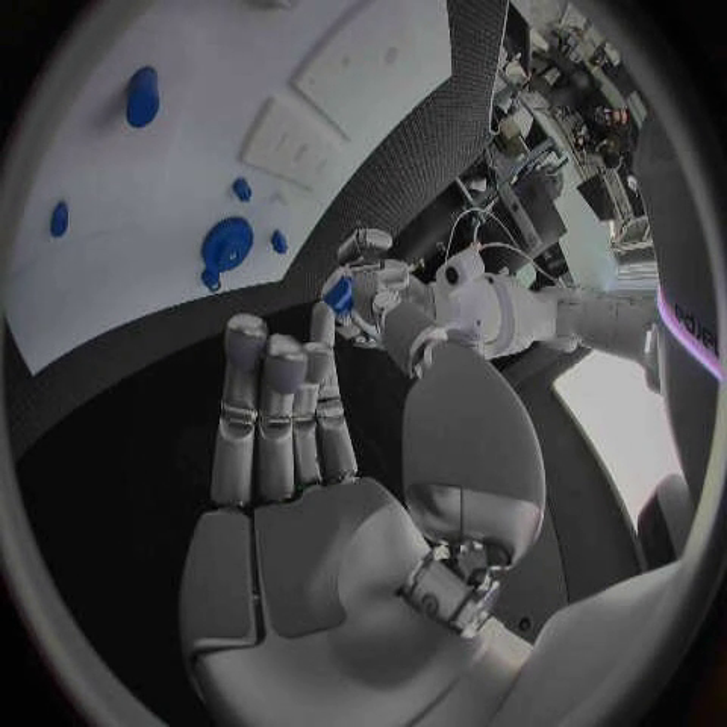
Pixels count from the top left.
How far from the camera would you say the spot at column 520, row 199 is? 72 centimetres.
